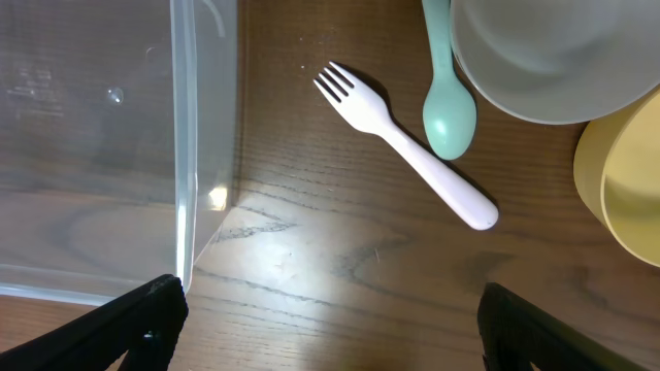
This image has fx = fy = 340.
The yellow bowl @ <624, 175> or the white fork @ <402, 145> — which is the hand nearer to?
=> Should be the white fork.
The white bowl @ <557, 51> or the mint spoon @ <449, 102> — which is the hand nearer to?
=> Should be the mint spoon.
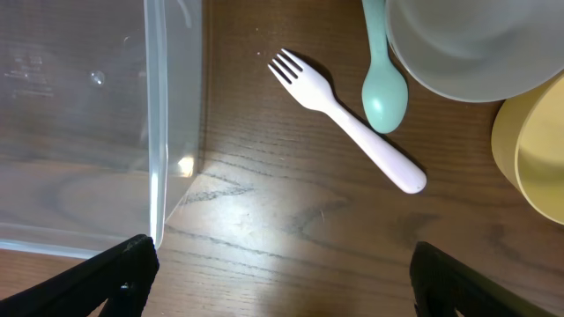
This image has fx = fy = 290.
The yellow bowl @ <539, 150> or the mint spoon @ <385, 84> — which is the hand nearer to?
=> Should be the mint spoon.
The white bowl @ <476, 43> or the white fork @ <352, 132> — which is the hand nearer to?
=> Should be the white fork.
